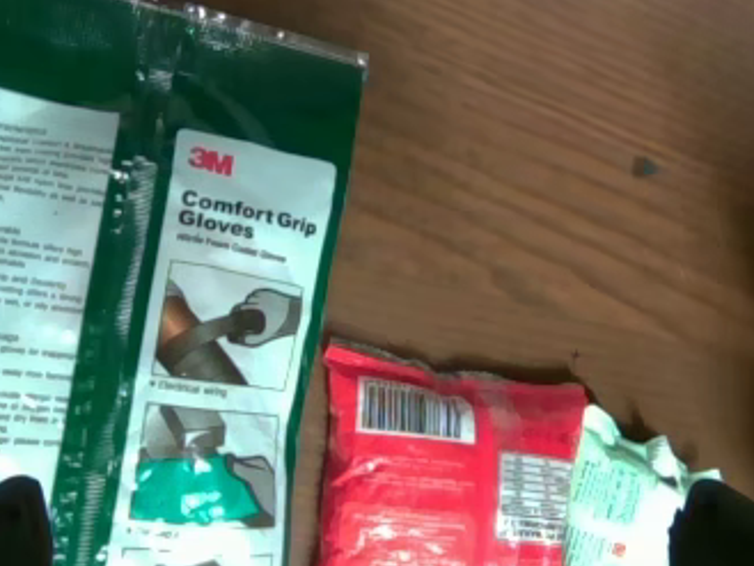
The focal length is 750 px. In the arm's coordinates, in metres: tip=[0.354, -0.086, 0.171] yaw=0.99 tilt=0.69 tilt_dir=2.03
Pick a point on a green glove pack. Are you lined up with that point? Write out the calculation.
Green glove pack: pixel (145, 140)
Spot straight below the gripper: (159, 418)
Error right in the picture ~ -0.007 m
Error up in the picture ~ 0.093 m
Picture right, in the arm's axes = (cos(yaw), sin(yaw)) = (cos(0.99), sin(0.99)) = (0.549, 0.836)
Picture up, in the arm's axes = (-sin(yaw), cos(yaw)) = (-0.836, 0.549)
Move = error right * picture right + error up * picture up = -0.007 * (0.549, 0.836) + 0.093 * (-0.836, 0.549) = (-0.082, 0.045) m
New position = tip + move = (0.354, -0.086) + (-0.082, 0.045) = (0.272, -0.041) m
Distance to move = sqrt((-0.082)**2 + 0.045**2) = 0.094 m
Lined up (within 0.02 m)? 0.094 >= 0.02, so no
